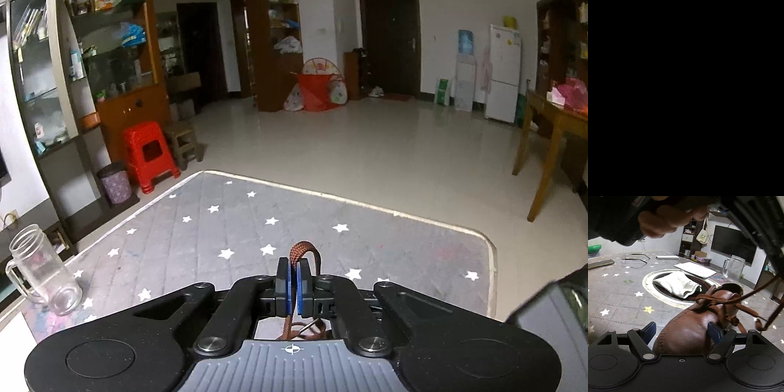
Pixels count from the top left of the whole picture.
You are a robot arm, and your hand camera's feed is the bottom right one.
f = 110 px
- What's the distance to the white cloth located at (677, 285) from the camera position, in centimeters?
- Close to 35.9 centimeters.
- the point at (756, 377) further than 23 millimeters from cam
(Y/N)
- Y.
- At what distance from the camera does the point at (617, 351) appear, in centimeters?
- Depth: 5.2 centimeters.
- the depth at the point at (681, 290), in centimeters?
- About 33.5 centimeters from the camera.
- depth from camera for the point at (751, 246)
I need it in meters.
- About 1.893 meters.
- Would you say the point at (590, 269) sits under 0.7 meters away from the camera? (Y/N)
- Y.
